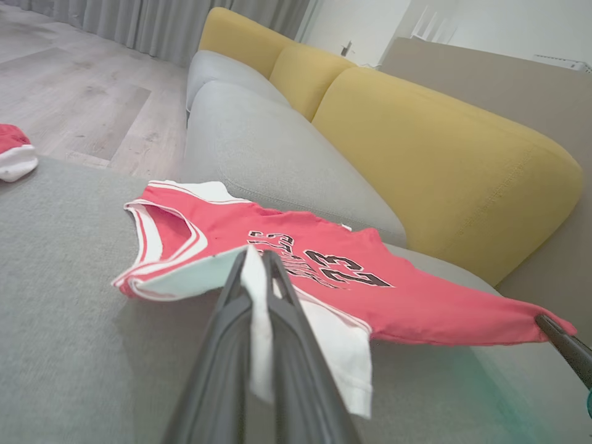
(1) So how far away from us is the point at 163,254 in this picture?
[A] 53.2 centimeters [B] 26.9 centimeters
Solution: B
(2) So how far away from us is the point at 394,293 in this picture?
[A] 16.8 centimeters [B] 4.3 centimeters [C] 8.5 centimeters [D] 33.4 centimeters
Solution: D
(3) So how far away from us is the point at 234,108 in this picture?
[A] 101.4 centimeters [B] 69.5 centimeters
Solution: A
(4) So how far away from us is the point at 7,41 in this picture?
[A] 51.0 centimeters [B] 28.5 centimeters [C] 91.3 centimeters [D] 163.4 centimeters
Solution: D
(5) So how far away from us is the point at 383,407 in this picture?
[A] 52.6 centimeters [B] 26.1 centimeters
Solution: B
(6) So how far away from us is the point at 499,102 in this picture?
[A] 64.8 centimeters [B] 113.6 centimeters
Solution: B
